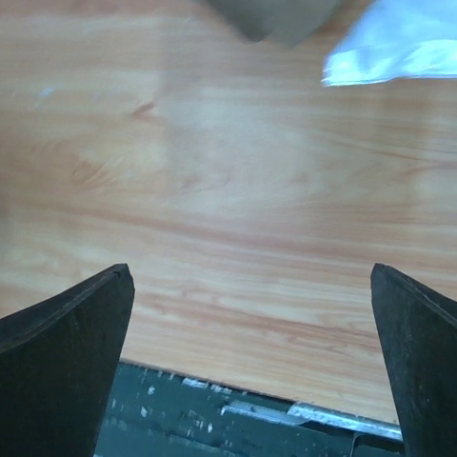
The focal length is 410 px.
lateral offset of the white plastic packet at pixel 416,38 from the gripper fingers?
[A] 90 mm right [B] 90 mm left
A
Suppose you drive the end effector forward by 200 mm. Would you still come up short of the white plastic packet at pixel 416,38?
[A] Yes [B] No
B
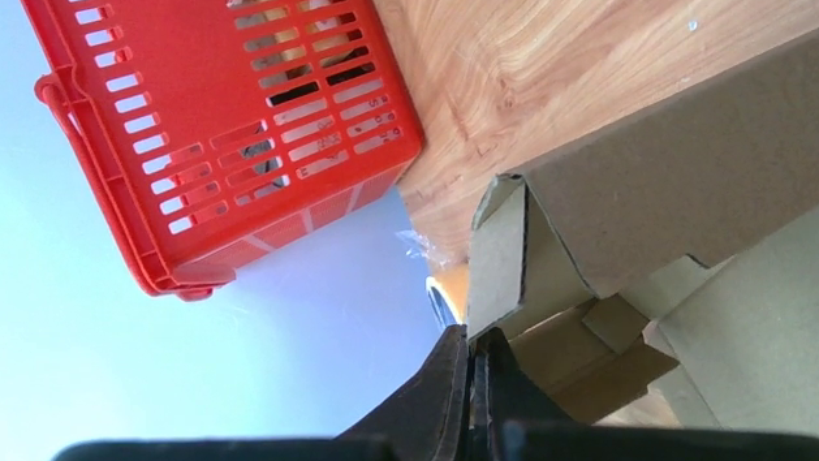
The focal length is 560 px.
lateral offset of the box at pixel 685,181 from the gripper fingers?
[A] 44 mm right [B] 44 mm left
A
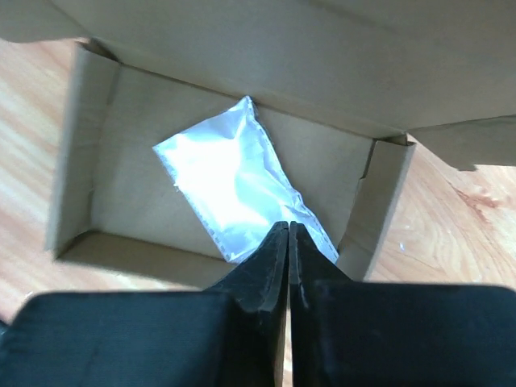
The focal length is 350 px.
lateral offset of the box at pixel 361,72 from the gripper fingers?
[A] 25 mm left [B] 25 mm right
B
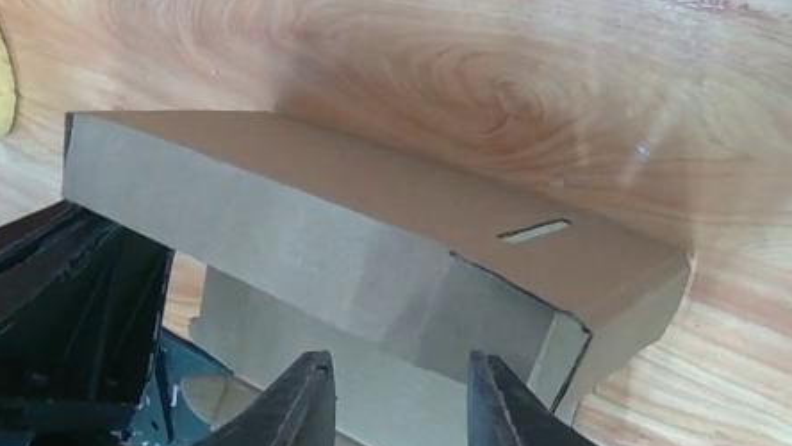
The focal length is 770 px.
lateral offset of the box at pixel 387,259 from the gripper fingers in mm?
4 mm right
